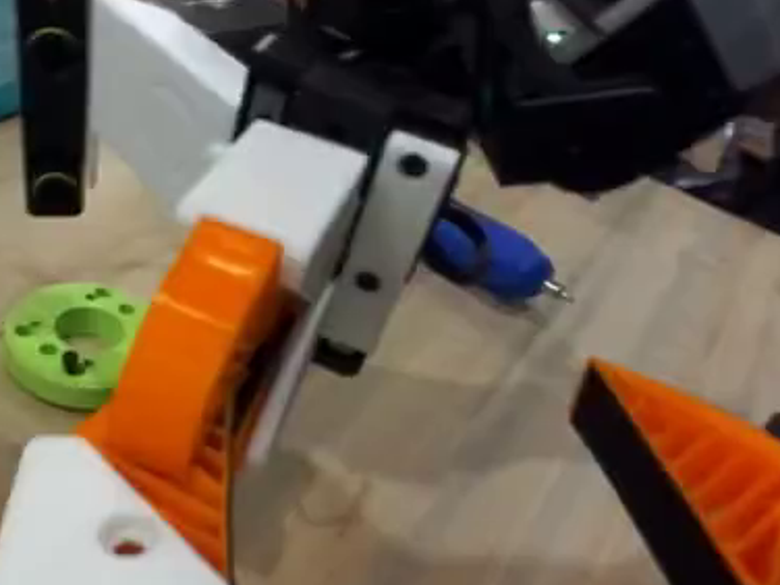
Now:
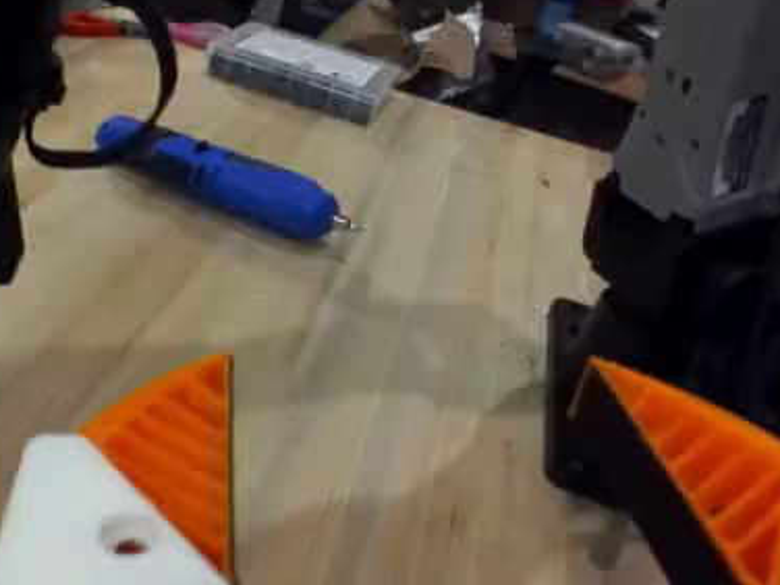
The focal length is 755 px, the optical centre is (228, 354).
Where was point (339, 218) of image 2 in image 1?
[551, 284]
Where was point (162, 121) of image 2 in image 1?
hidden
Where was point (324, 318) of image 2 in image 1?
[516, 377]
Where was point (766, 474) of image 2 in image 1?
on the gripper
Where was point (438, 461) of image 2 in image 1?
[613, 545]
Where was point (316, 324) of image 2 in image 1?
[506, 382]
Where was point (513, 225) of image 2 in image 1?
[740, 328]
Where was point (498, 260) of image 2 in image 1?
[717, 360]
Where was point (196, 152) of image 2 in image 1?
hidden
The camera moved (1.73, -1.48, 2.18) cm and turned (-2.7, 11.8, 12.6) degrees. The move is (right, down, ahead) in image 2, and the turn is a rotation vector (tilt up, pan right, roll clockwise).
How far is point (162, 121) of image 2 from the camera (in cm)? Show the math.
Match in image 1: hidden, so can't triangulate
Depth by eye ≈ 70.9 cm
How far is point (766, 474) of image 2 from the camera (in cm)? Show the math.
Match in image 1: it moves with the camera, so can't triangulate
Depth by eye ≈ 11.0 cm
